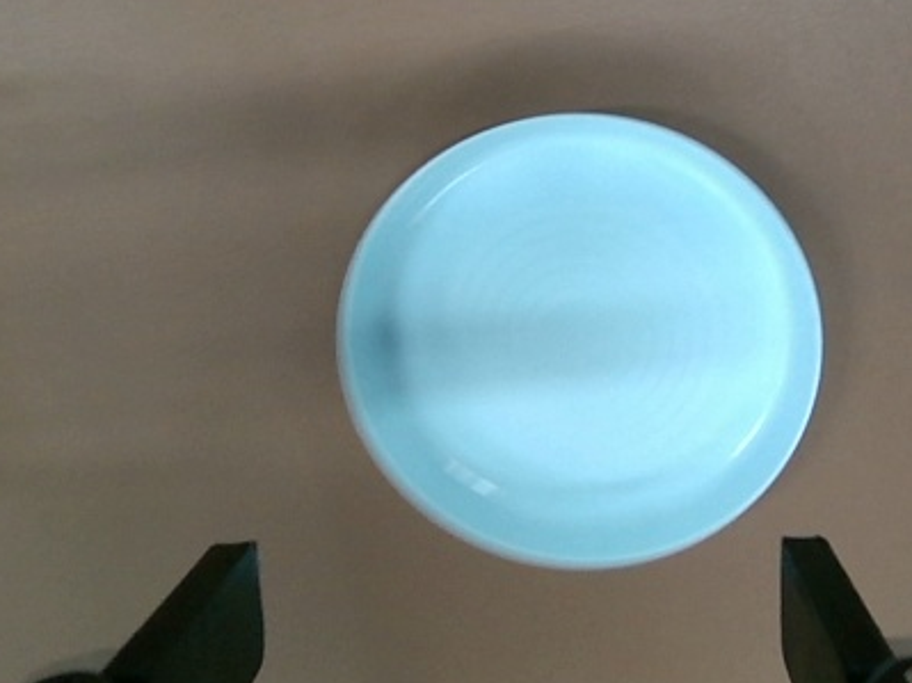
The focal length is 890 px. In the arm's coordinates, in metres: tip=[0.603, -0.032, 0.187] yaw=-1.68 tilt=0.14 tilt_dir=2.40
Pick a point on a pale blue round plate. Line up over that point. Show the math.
Pale blue round plate: pixel (581, 320)
Where the gripper would land: (586, 276)
Error right in the image ≈ -0.002 m
Error up in the image ≈ -0.018 m
Image right, in the arm's axes = (cos(yaw), sin(yaw)) = (cos(-1.68), sin(-1.68)) = (-0.109, -0.994)
Image up, in the arm's axes = (-sin(yaw), cos(yaw)) = (0.994, -0.109)
Move = error right · image right + error up · image up = -0.002 · (-0.109, -0.994) + (-0.018) · (0.994, -0.109) = (-0.018, 0.004) m
New position = tip + move = (0.603, -0.032) + (-0.018, 0.004) = (0.585, -0.028) m
Length of the move = √((-0.018)² + 0.004²) = 0.018 m
Lined up already (within 0.02 m)? 0.018 < 0.02, so yes
